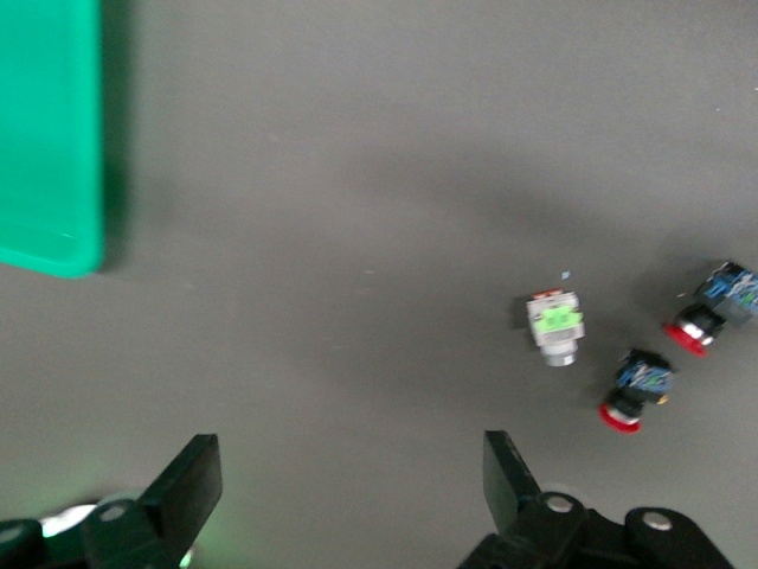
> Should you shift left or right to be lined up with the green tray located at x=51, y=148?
Left.
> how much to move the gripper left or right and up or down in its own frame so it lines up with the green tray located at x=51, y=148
Left: 25.0cm, up: 15.5cm.
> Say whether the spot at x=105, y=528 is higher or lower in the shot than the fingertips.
Lower.
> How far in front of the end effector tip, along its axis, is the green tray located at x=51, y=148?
20.7cm.
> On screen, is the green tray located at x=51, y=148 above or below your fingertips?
Above.
